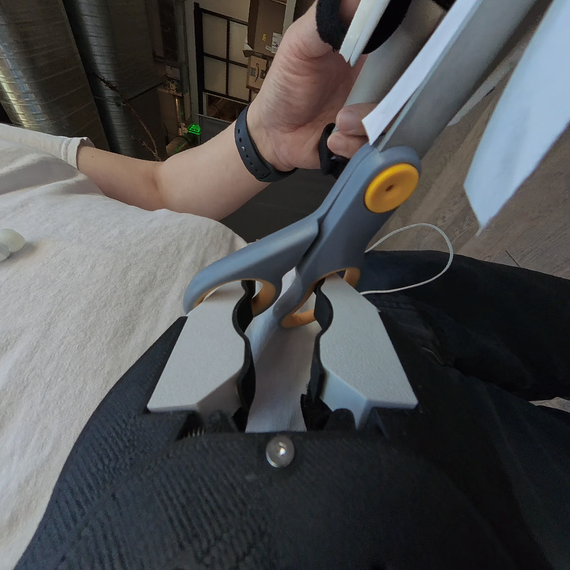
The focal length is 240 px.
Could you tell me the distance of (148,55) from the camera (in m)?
2.652

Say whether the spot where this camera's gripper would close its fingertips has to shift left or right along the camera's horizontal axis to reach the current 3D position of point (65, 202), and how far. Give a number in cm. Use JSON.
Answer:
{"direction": "left", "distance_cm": 18.9}

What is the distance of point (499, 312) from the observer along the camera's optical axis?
0.950 feet

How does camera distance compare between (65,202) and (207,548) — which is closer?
(207,548)

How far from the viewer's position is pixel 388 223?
1.849 meters

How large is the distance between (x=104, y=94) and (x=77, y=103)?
0.564 metres

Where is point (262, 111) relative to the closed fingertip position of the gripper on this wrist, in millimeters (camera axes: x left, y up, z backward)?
(16, 121, -31)

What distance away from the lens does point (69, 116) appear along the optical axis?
6.122 ft

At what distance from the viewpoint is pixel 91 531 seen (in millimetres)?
40

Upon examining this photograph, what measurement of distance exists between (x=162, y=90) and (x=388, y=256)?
16.775ft

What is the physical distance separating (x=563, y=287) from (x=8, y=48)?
8.889 feet

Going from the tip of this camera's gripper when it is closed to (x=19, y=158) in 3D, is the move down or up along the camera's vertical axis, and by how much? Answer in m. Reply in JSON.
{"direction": "up", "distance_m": 0.099}

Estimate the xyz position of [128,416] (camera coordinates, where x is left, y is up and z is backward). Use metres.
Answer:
(0.039, -0.033, -0.060)

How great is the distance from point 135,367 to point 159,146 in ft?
13.423

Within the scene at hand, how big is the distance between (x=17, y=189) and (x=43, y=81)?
7.868ft

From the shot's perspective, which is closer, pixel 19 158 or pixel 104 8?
pixel 19 158

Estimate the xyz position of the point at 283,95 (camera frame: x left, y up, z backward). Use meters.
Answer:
(0.001, 0.129, -0.162)

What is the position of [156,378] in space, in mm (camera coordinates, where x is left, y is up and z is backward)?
(37, -27, -69)

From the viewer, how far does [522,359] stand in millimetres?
278

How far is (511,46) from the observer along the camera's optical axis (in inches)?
2.47

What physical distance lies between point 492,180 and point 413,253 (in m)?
0.303

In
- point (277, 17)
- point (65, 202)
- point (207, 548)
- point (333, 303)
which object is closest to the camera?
point (207, 548)

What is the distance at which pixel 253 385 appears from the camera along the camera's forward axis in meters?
0.081

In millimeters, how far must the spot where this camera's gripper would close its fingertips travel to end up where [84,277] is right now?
146

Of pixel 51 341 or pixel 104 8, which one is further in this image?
pixel 104 8

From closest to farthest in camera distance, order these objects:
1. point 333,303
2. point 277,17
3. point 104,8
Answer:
point 333,303
point 104,8
point 277,17

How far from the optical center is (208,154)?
24.0 cm
